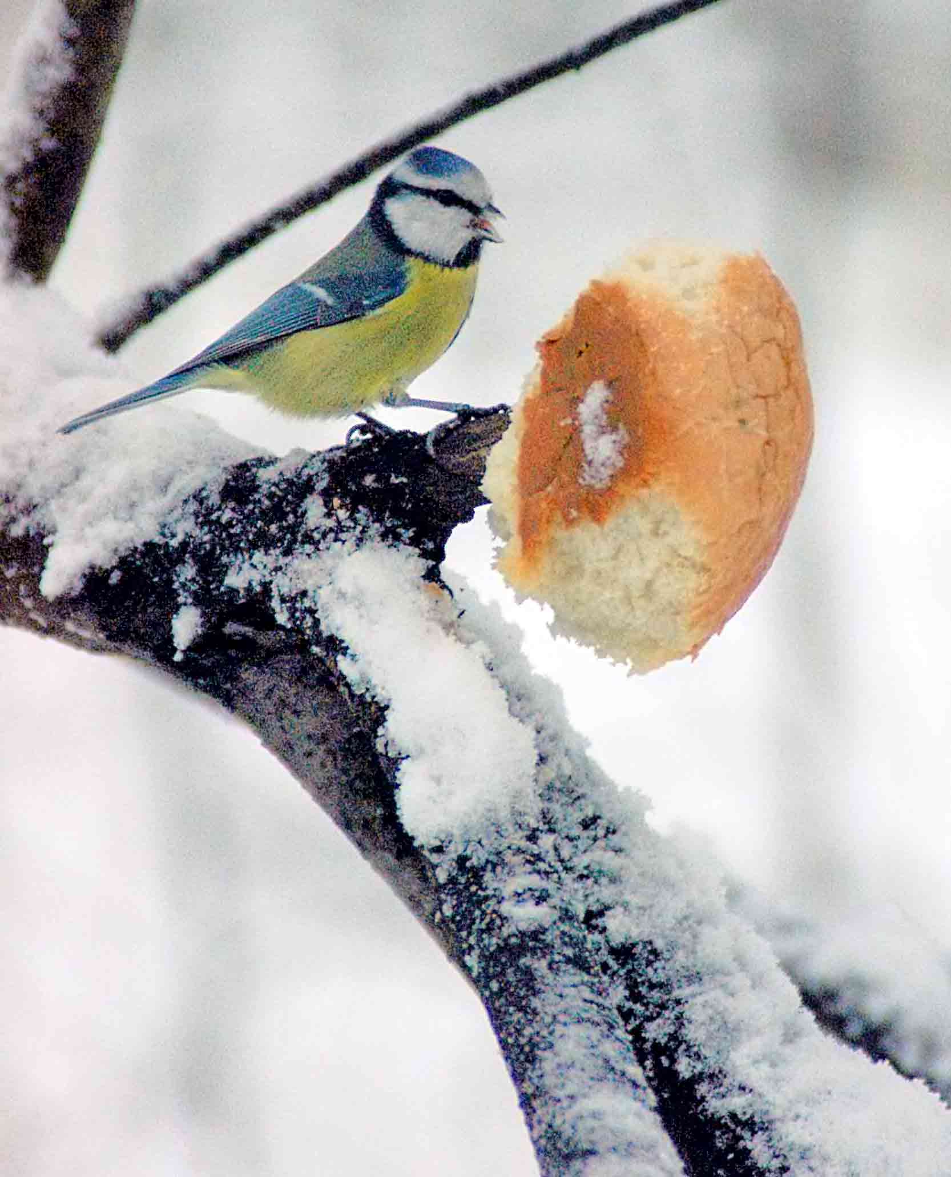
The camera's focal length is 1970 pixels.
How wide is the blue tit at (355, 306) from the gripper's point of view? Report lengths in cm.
~5.0 centimeters
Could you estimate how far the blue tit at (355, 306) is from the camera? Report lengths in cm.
~51.1 centimeters
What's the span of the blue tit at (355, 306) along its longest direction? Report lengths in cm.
~12.6 centimeters
